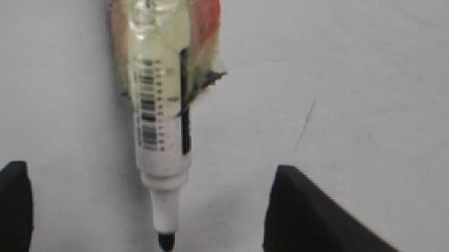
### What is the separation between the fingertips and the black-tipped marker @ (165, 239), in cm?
3.5

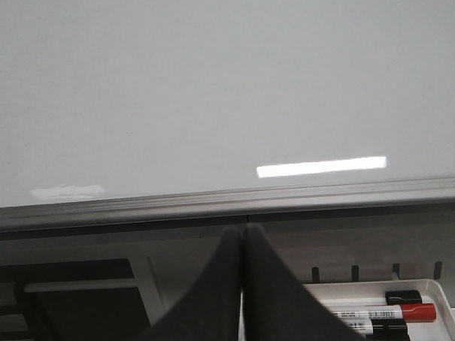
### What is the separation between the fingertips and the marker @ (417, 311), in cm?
31.0

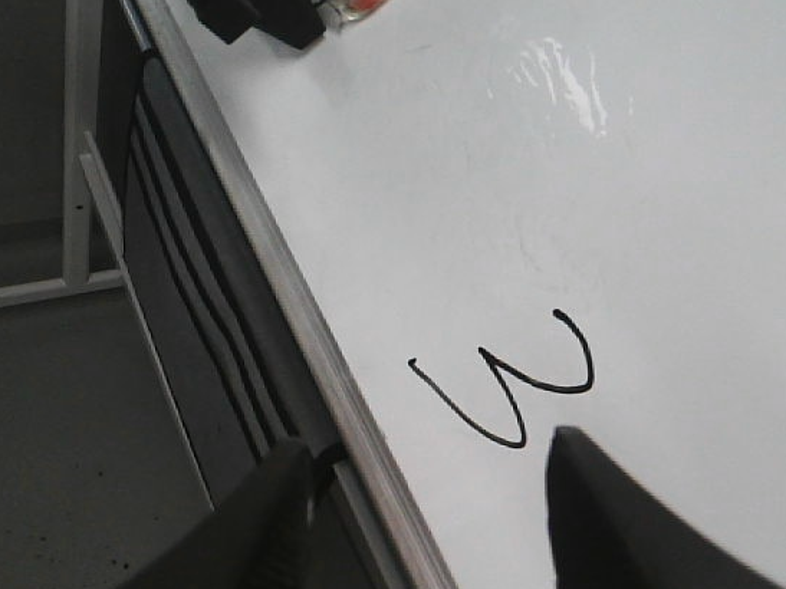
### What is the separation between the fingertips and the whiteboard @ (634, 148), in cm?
23.1

